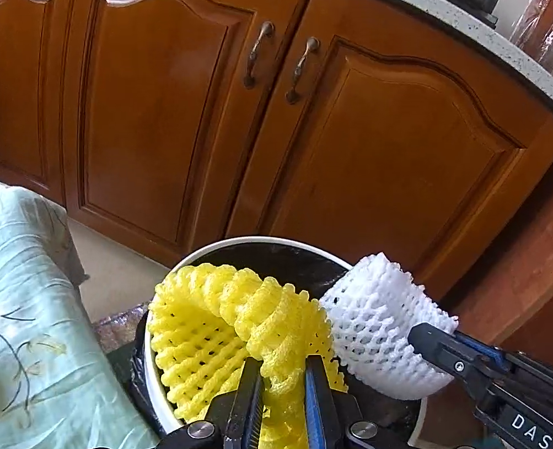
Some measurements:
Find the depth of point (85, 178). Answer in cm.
Point (85, 178) sits about 73.7 centimetres away.

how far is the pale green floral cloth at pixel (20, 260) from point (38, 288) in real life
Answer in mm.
Around 34 millimetres, point to point.

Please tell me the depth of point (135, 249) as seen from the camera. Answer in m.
The camera is 0.824 metres from point (135, 249).

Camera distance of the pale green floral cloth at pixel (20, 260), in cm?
21.1 centimetres or so.

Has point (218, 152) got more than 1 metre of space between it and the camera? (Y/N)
N

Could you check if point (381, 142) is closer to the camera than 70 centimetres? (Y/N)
Y

